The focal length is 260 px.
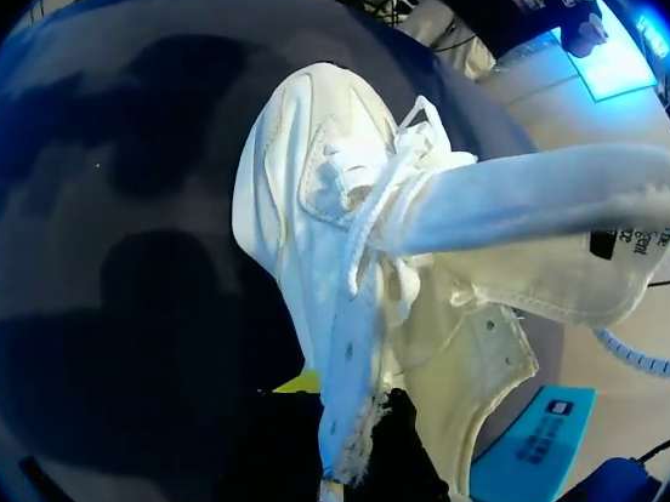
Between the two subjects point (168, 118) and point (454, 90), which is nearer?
point (168, 118)

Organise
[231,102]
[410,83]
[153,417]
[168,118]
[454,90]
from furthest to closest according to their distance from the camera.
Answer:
[454,90] → [410,83] → [231,102] → [168,118] → [153,417]

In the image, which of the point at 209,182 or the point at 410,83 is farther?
the point at 410,83

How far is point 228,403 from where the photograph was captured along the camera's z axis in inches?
4.60

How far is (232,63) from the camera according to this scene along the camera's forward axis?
0.149m

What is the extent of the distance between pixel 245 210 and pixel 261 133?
0.039 meters

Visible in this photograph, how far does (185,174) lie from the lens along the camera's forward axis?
0.415ft

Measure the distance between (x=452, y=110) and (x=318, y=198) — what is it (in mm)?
310

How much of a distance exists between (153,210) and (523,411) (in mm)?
571

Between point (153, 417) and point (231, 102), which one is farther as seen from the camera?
point (231, 102)

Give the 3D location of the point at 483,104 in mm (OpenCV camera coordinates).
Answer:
(281, -283, 369)

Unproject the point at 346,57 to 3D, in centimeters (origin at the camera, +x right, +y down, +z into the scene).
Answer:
(1.2, -19.9, 20.8)

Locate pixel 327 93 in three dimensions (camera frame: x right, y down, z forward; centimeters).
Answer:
(-0.4, -7.6, 10.8)

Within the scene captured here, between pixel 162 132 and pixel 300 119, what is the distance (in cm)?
9.4

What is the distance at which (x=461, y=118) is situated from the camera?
11.68 inches

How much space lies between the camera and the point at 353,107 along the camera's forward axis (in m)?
0.111

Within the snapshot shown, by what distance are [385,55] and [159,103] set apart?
257 mm

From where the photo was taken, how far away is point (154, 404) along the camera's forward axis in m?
0.096

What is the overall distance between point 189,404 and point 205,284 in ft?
0.228

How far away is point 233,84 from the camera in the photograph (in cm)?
14.8

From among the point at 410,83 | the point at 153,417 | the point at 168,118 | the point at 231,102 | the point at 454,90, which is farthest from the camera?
the point at 454,90

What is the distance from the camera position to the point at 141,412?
9.0 cm

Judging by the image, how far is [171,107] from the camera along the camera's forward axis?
0.410 ft
